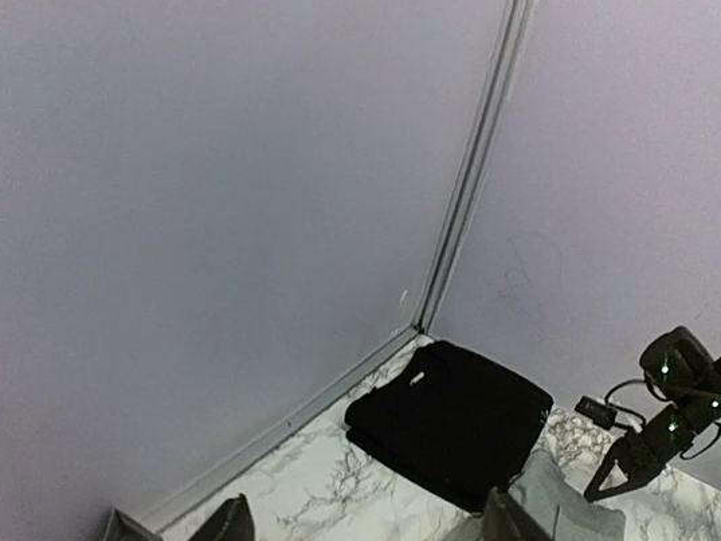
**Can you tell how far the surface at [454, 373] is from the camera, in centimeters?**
70.2 cm

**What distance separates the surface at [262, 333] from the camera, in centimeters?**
46.5 cm

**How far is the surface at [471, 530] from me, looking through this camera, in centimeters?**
46.7 cm

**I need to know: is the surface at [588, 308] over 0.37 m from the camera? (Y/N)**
Y

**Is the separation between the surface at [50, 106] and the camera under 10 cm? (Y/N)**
N

